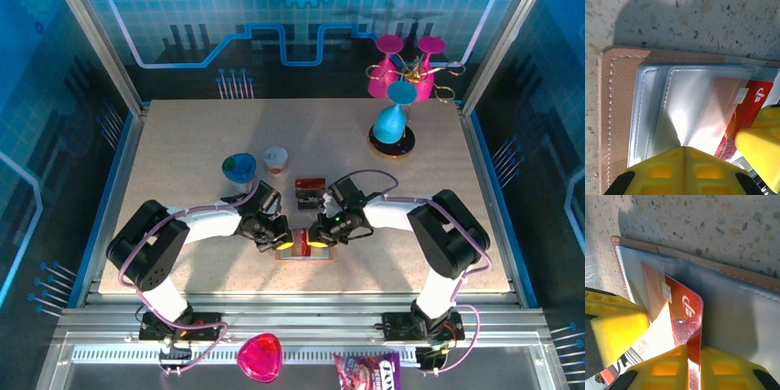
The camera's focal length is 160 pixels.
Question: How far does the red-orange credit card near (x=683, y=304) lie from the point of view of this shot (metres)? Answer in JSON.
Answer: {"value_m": 0.083}

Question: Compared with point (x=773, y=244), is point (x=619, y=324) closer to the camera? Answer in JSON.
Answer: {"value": false}

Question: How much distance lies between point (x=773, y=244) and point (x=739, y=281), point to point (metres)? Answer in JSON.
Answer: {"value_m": 0.017}

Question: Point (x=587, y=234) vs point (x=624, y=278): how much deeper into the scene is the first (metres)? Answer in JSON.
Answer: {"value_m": 0.059}

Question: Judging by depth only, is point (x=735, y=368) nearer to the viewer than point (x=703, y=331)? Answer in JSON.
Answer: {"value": true}

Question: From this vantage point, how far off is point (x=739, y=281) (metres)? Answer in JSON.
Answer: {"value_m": 0.060}

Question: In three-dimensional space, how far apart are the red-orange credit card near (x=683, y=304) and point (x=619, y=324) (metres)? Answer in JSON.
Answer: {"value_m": 0.048}

